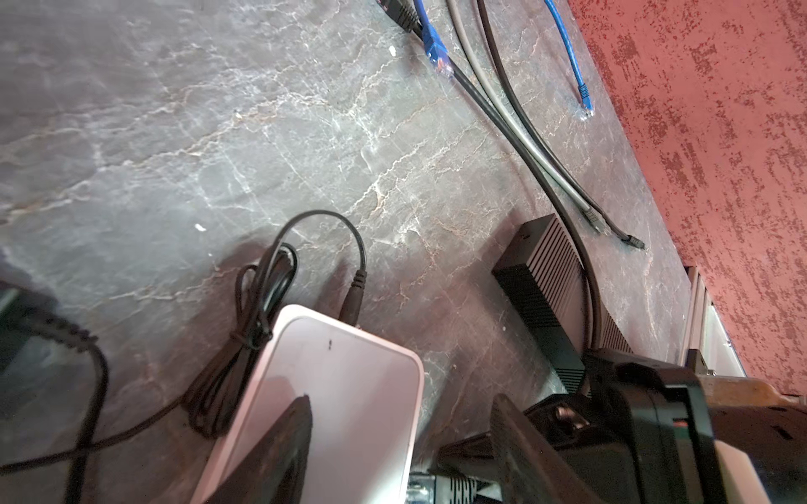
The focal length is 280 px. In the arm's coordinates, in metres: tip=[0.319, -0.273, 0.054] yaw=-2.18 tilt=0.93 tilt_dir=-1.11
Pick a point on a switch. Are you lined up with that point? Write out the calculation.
Switch: pixel (349, 393)
Where the gripper would land if lowered straight down: (369, 404)
Error right in the image ≈ -0.008 m
Error up in the image ≈ 0.004 m
Image right, in the arm's axes = (cos(yaw), sin(yaw)) = (cos(-2.18), sin(-2.18)) = (-0.572, -0.820)
Image up, in the arm's axes = (-sin(yaw), cos(yaw)) = (0.820, -0.572)
Move = error right * image right + error up * image up = -0.008 * (-0.572, -0.820) + 0.004 * (0.820, -0.572) = (0.008, 0.004) m
Goal = tip + move = (0.319, -0.273) + (0.008, 0.004) = (0.327, -0.269) m
Distance to move = sqrt(0.008^2 + 0.004^2) = 0.009 m
Lined up (within 0.02 m)? 0.009 < 0.02, so yes
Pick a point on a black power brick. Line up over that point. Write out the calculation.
Black power brick: pixel (545, 279)
Where the gripper would land if lowered straight down: (369, 404)
Error right in the image ≈ 0.134 m
Error up in the image ≈ 0.062 m
Image right, in the arm's axes = (cos(yaw), sin(yaw)) = (cos(-2.18), sin(-2.18)) = (-0.572, -0.820)
Image up, in the arm's axes = (-sin(yaw), cos(yaw)) = (0.820, -0.572)
Move = error right * image right + error up * image up = 0.134 * (-0.572, -0.820) + 0.062 * (0.820, -0.572) = (-0.026, -0.145) m
Goal = tip + move = (0.319, -0.273) + (-0.026, -0.145) = (0.293, -0.418) m
Distance to move = sqrt((-0.026)^2 + (-0.145)^2) = 0.147 m
Lined up already (within 0.02 m)? 0.147 >= 0.02, so no
